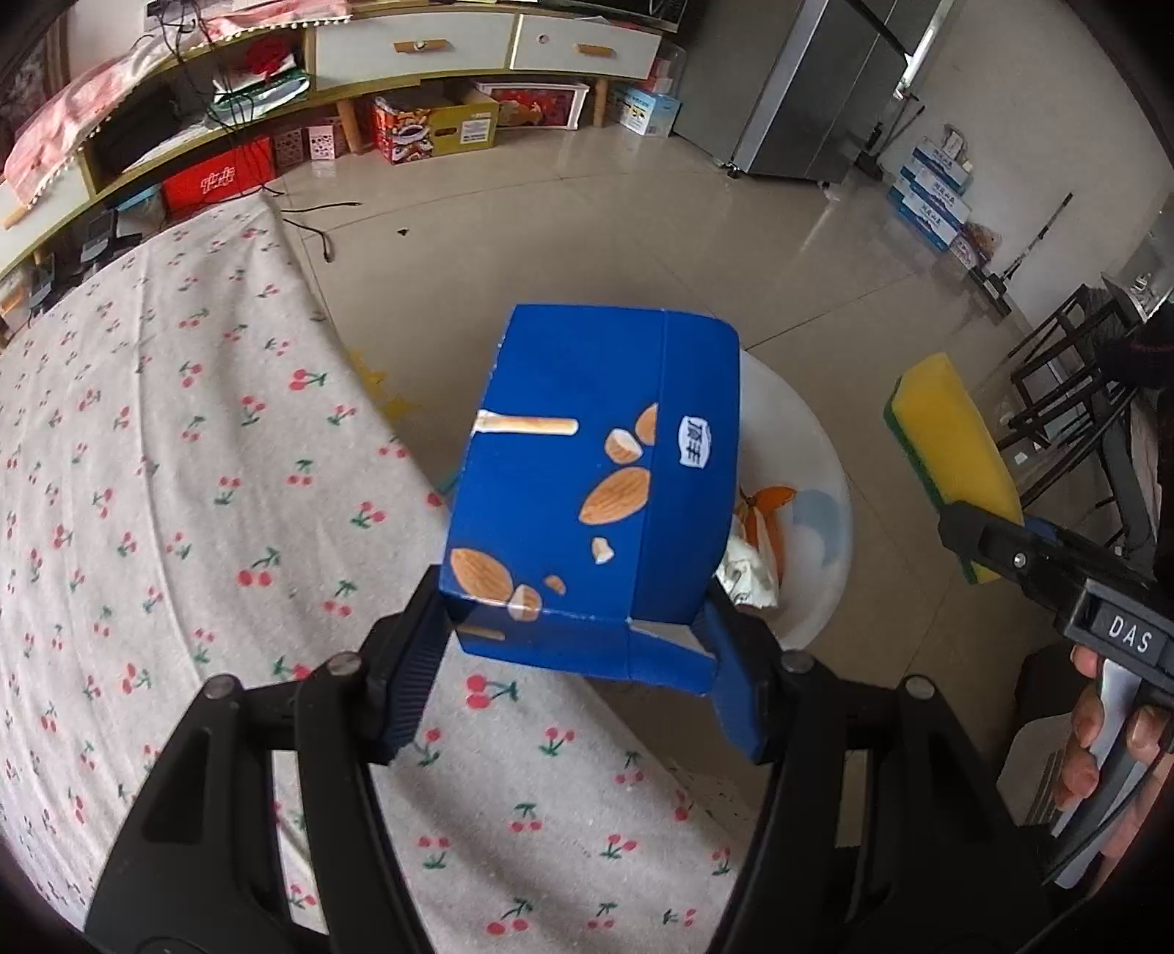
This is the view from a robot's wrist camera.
Which way should the camera pan to bring the sponge located at (931,415) to the middle of the frame: left or right?
A. right
B. left
Answer: A
Should the operator aim the camera further right or left to push the sponge located at (931,415) out of the frame sooner?
A. right
B. left
Answer: B
